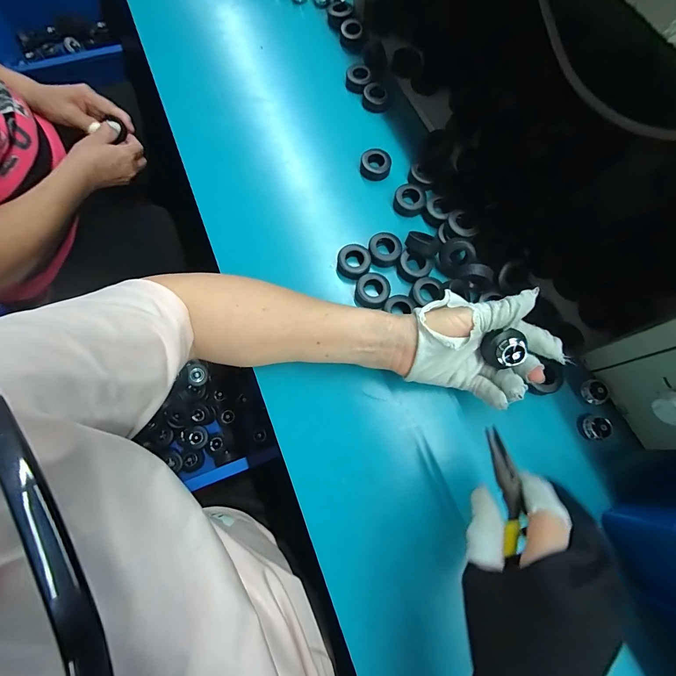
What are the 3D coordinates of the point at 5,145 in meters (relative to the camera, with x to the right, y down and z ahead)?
(-0.424, -0.246, 0.447)

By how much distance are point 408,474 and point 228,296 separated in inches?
10.83

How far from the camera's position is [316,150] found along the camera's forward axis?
1.478ft

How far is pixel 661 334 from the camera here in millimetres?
280

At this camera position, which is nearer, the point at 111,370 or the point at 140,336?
the point at 111,370

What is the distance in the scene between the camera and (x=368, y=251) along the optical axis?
39.0 cm

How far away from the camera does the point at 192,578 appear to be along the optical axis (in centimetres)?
26.9

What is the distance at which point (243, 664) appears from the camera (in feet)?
0.855

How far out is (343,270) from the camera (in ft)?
1.282

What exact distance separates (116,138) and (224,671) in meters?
0.693

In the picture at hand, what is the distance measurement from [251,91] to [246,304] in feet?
1.102

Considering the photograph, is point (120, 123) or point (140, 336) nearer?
point (140, 336)

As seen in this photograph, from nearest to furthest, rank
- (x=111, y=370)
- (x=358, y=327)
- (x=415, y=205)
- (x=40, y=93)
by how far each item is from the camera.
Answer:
(x=111, y=370)
(x=358, y=327)
(x=415, y=205)
(x=40, y=93)

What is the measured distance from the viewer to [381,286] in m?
0.375

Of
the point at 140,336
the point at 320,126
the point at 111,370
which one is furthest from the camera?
the point at 320,126

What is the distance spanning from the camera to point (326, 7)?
0.508m

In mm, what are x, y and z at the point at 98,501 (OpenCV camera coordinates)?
(-151, 103, 221)

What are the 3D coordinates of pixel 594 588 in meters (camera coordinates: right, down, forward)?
(0.136, 0.133, 0.186)

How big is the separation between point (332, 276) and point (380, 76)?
0.289 m

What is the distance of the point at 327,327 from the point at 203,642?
25.3 centimetres

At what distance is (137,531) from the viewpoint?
9.68 inches

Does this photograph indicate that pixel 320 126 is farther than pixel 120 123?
No

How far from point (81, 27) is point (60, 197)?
657mm
